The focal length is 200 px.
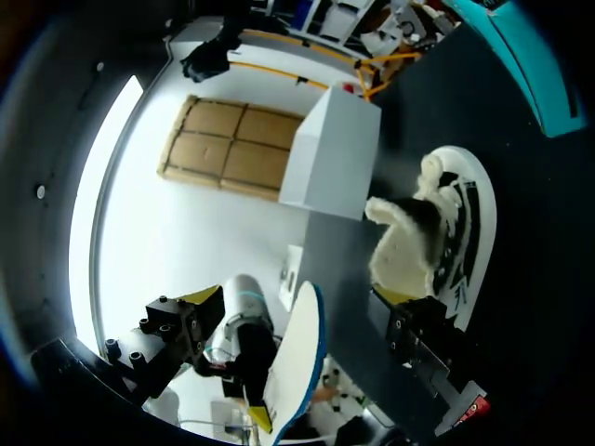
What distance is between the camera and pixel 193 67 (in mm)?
978

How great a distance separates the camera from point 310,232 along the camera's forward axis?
742 mm

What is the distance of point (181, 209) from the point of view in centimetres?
143.8

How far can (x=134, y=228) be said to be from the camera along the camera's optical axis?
1.31m

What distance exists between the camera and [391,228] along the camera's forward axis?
0.639 ft

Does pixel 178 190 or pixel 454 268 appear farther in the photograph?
pixel 178 190

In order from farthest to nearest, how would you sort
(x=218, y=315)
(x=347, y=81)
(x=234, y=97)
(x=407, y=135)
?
1. (x=347, y=81)
2. (x=234, y=97)
3. (x=407, y=135)
4. (x=218, y=315)

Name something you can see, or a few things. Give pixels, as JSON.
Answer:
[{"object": "insole", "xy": [300, 358]}]

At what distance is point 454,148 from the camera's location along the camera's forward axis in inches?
6.27

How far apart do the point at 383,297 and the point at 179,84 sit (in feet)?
7.99

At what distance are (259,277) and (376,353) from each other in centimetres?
140.2

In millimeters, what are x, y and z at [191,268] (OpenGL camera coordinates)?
(-864, -397, -1427)

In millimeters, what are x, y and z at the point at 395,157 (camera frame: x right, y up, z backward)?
(194, 125, -341)

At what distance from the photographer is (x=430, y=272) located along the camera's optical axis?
11.9cm

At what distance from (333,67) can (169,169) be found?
1.90 metres

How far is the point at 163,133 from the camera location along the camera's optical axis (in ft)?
4.64

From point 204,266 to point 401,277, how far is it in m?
1.56

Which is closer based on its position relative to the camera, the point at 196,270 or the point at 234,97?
the point at 196,270
